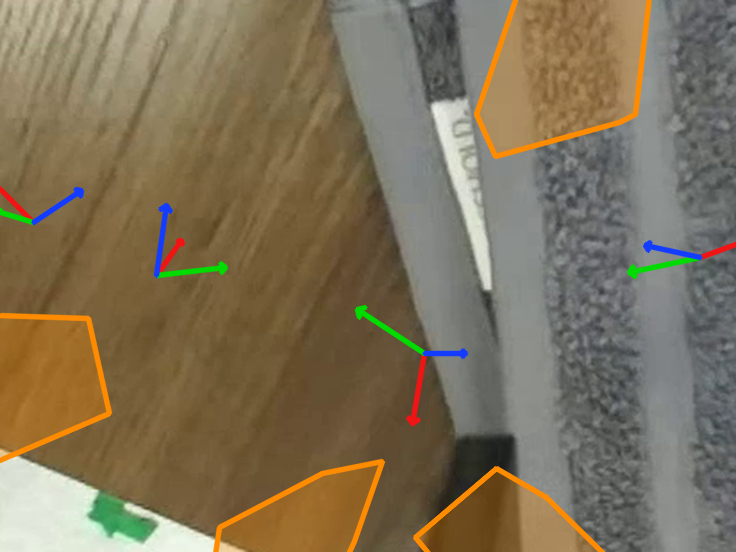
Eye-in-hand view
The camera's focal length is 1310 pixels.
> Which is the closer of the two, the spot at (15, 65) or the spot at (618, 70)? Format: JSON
{"answer": "spot at (618, 70)"}
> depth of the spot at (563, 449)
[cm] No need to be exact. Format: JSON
{"answer_cm": 27}
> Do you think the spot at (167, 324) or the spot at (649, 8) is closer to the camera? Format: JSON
{"answer": "spot at (649, 8)"}
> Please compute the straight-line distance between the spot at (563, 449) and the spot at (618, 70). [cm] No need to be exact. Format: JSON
{"answer_cm": 8}
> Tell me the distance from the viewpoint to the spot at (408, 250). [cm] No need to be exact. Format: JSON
{"answer_cm": 28}
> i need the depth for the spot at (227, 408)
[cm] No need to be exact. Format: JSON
{"answer_cm": 30}
